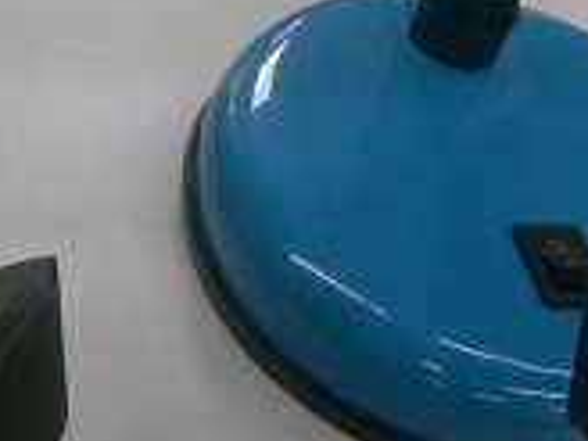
Q1. Of the two, the black switch at pixel (561, 259) and the point at (141, 166), which is closest to the camera?
A1. the black switch at pixel (561, 259)

Q2. Of the two, the point at (467, 102) and the point at (245, 256), which is closest to the camera?
A2. the point at (245, 256)

Q3. Of the two, the point at (259, 16) and the point at (5, 105), which is closest to the camera?
A3. the point at (5, 105)

Q4. Please report the distance between the lens and the point at (109, 166).
A4. 19.1 cm

Q5. How far from the point at (5, 105) is the point at (141, 166)?
A5. 4.0 cm

Q6. Depth of the point at (41, 213) from the viewer?
A6. 17.7 cm

Q7. how far away is the point at (259, 16) from the black switch at pixel (561, 259)
A7. 12.7 cm

